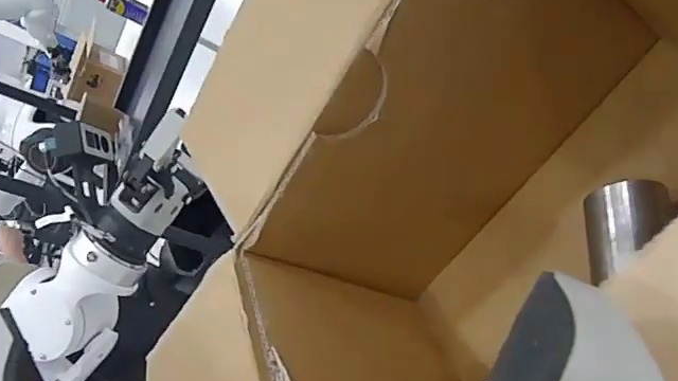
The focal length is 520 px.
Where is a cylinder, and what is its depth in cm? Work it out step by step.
Position in the image: (625, 214)
Edges: (587, 246), (659, 182)
Size in pixels = √((659 - 587)² + (246 - 182)²) = 96 px
Real size ≈ 4.4 cm
Depth = focal length · real size / size in pixels = 520 · 4.4 / 96 = 23.8 cm
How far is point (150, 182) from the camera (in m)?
0.461
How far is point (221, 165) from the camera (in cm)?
32.3
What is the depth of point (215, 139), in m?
0.331
